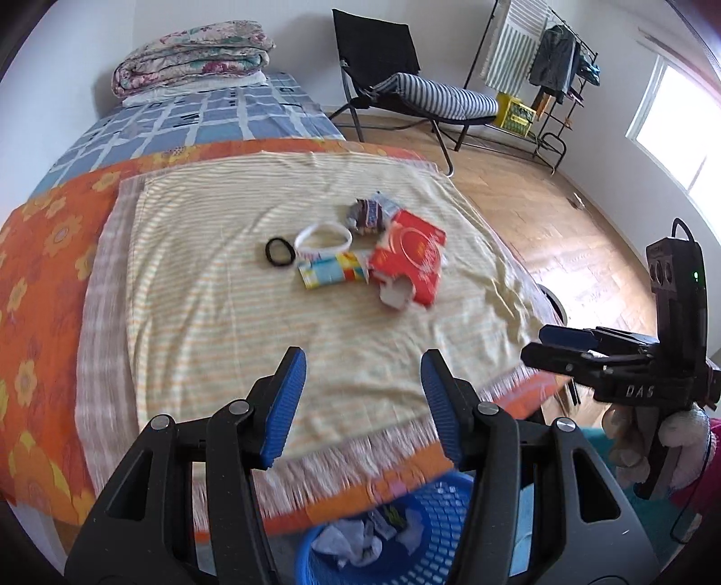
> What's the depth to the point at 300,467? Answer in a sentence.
From where the picture was taken, the point at 300,467 is about 7.4 in away.
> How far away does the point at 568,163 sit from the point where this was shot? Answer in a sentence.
The camera is separated from the point at 568,163 by 82.3 in.
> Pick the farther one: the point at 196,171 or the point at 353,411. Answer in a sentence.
Of the point at 196,171 and the point at 353,411, the more remote from the camera is the point at 196,171.
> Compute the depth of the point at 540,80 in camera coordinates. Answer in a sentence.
The distance from the camera to the point at 540,80 is 53.6 in.
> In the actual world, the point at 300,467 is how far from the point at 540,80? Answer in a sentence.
A straight line from the point at 300,467 to the point at 540,80 would be 99.4 in long.
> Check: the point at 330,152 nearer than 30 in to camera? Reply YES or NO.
YES.
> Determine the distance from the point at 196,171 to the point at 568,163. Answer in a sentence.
In the real scene, the point at 196,171 and the point at 568,163 are separated by 124.2 in, point to point.
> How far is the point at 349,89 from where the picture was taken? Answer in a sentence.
Measured from the camera, the point at 349,89 is 45.3 in away.
